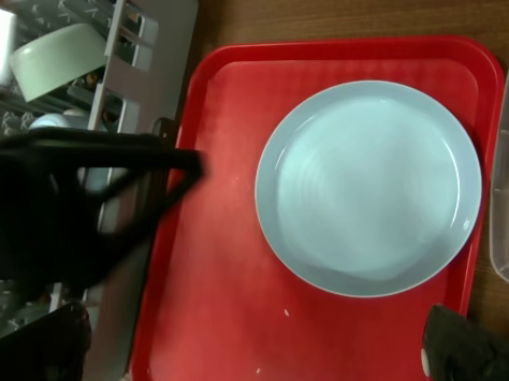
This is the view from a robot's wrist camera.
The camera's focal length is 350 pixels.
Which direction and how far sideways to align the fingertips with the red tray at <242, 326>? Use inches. About 0.6 inches to the left.
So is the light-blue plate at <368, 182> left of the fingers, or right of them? My answer: right.
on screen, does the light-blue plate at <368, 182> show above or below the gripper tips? The light-blue plate at <368, 182> appears above the gripper tips in the frame.
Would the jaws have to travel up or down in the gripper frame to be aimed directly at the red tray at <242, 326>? For pointing at the red tray at <242, 326>, the required vertical shift in the gripper's frame is down.
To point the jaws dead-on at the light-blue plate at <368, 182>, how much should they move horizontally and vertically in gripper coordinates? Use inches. Shift 3.8 inches to the right and 1.9 inches down.
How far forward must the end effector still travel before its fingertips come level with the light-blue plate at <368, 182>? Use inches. About 8.3 inches, forward only.
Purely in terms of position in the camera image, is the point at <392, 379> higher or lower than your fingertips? The point at <392, 379> is lower in the camera image.
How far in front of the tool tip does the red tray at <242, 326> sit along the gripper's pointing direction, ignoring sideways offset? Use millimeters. Roughly 184 millimeters ahead of the tips.
